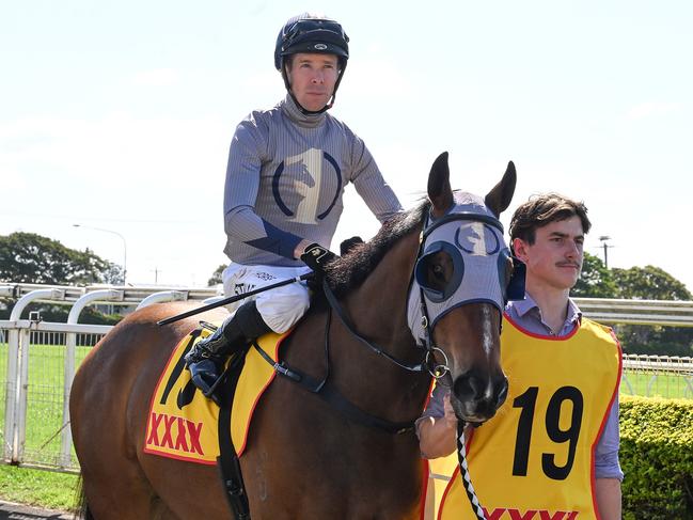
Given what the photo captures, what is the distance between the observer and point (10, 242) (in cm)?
6944

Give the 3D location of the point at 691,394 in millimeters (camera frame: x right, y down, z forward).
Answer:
(2665, 1040, 6605)

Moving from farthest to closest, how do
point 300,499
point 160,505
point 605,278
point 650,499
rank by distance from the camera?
point 605,278, point 650,499, point 160,505, point 300,499

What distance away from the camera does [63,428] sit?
7043 mm

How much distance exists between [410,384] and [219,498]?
1034mm

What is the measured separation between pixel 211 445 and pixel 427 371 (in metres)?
1.13

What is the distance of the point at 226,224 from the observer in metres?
3.41

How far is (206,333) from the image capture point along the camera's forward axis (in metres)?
3.90

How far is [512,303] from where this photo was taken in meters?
2.78

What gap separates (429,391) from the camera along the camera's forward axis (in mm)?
2963

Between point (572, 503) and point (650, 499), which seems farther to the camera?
point (650, 499)

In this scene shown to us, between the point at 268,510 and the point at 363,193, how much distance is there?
1.51 metres

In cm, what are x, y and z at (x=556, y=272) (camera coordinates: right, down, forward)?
(67, 4, 272)

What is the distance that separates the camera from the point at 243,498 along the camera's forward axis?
3.26 meters

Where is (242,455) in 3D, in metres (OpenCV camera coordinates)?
(-0.39, 0.73, 3.19)

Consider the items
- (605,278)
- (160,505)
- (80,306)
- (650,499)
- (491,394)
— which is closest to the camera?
(491,394)

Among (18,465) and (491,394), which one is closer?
(491,394)

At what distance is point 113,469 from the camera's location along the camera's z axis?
4293 millimetres

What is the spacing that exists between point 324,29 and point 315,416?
1.62 m

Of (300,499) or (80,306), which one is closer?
(300,499)

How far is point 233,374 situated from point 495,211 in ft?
4.25

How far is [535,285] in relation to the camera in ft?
9.16

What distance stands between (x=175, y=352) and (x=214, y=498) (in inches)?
30.8
